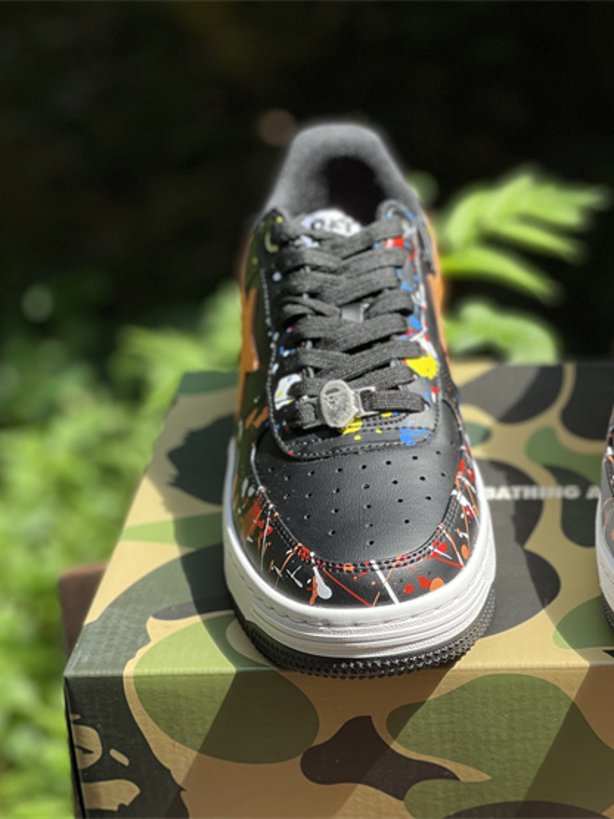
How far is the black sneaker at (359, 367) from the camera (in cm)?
82.0
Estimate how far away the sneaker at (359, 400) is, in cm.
82.0
